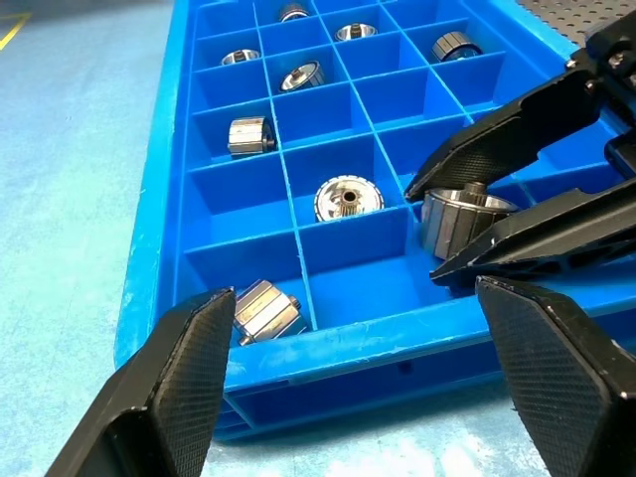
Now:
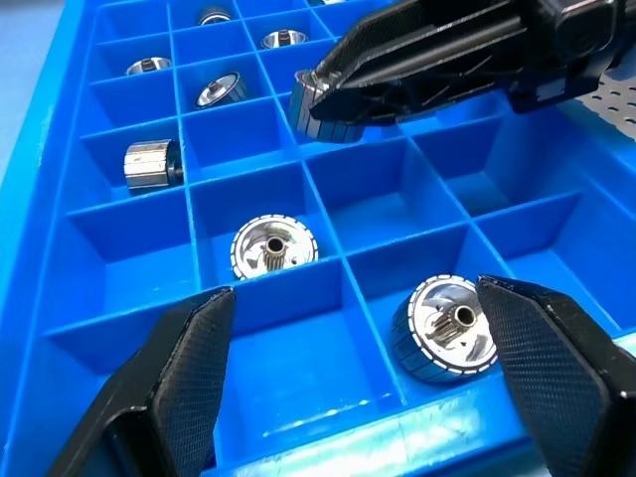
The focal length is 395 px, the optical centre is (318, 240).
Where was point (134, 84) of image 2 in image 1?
[231, 72]
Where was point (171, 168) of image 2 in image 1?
[264, 139]
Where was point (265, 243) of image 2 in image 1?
[342, 196]
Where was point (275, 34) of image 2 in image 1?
[348, 27]
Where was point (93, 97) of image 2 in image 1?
[199, 83]
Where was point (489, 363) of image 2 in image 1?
hidden
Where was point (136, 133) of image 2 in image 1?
[233, 111]
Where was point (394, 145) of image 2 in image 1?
[454, 121]
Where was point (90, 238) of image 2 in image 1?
[203, 192]
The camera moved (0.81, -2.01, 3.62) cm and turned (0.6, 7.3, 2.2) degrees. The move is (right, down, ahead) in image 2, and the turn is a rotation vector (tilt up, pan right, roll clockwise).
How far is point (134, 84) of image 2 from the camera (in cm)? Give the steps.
Same point in image 1: (231, 72)
Lens distortion: small
Corrected for the turn = (231, 72) rotated by (-0.6, -7.3, -2.2) degrees = (170, 75)
Disparity in x = 170 - 134 = 36 px
Pixels from centre = 170 - 318 = -148 px
Depth = (focal length * move right - pixels from centre * move ahead) / disparity = (395 * 0.81 - (-148) * 3.62) / 36 = (319.95 - (-535.76)) / 36 = 855.71 / 36 = 23.8 cm
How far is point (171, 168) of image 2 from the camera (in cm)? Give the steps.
Same point in image 1: (264, 139)
Lens distortion: small
Corrected for the turn = (264, 139) rotated by (-0.6, -7.3, -2.2) degrees = (208, 144)
Disparity in x = 208 - 171 = 37 px
Pixels from centre = 208 - 318 = -110 px
Depth = (focal length * move right - pixels from centre * move ahead) / disparity = (395 * 0.81 - (-110) * 3.62) / 37 = (319.95 - (-398.2)) / 37 = 718.15 / 37 = 19.4 cm
